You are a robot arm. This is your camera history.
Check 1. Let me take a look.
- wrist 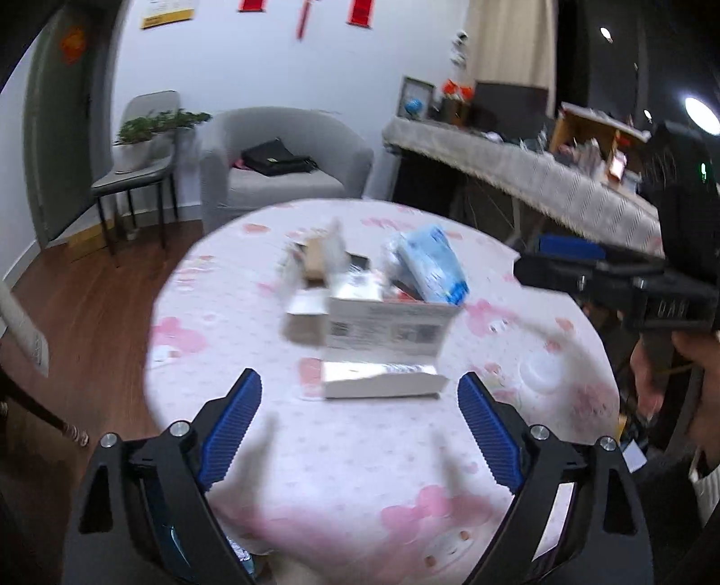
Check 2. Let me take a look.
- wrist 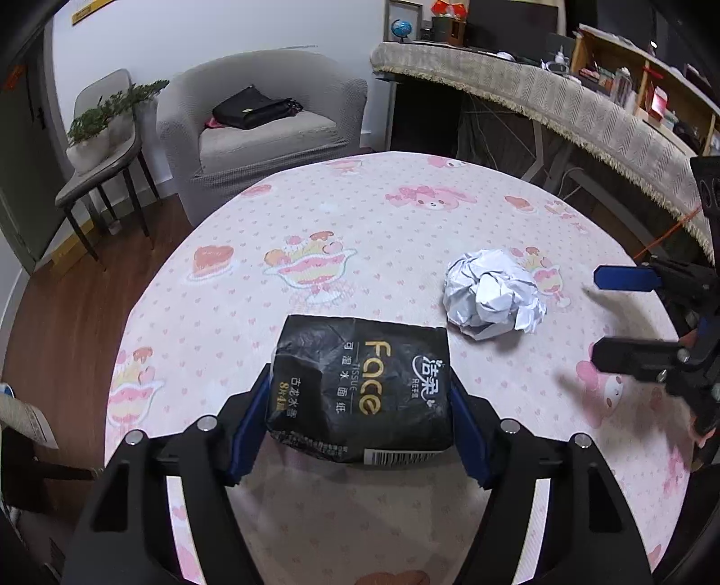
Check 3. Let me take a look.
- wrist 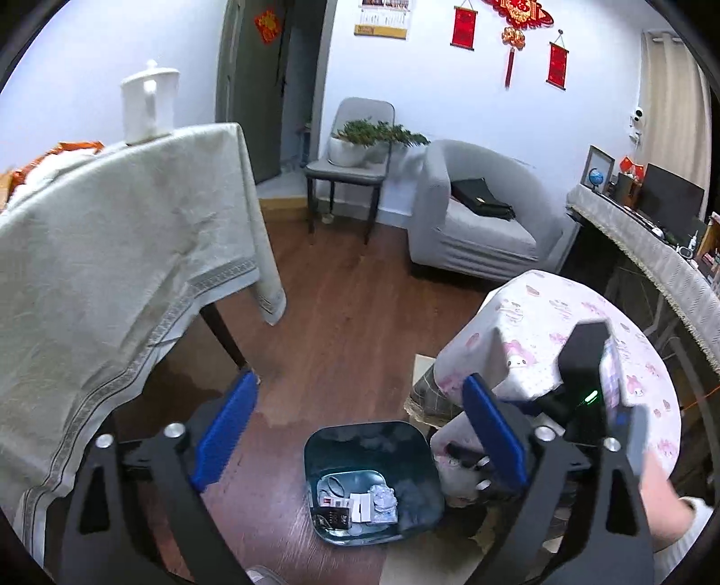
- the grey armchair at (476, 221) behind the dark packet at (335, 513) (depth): 659 millimeters
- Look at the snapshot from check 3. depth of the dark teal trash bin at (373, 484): 592 millimeters
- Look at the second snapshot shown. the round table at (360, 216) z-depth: 200 millimeters
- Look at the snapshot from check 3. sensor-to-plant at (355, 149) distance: 1253 millimeters
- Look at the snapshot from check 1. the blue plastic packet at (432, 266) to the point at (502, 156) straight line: 937 millimeters
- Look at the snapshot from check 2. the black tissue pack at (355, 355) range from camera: 108 millimeters
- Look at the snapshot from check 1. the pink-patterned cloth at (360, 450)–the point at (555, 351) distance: 213 millimeters
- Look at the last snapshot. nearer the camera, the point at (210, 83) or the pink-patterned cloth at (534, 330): the pink-patterned cloth at (534, 330)
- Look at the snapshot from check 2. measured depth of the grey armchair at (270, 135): 749 millimeters
